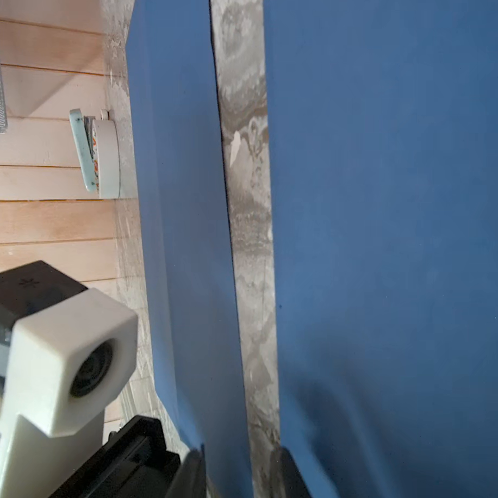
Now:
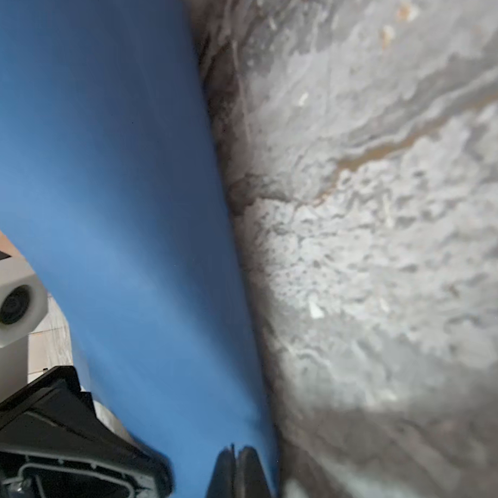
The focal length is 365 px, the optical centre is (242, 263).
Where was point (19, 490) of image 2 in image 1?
out of view
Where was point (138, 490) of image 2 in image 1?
out of view
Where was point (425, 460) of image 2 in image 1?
out of view
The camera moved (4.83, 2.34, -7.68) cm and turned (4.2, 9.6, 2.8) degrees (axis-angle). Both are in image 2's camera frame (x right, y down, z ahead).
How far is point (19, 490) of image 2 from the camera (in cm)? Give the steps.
Same point in image 1: out of view, so can't triangulate
Depth ≈ 16.5 cm
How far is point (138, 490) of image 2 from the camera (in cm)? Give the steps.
Same point in image 1: out of view, so can't triangulate
Depth ≈ 16.1 cm
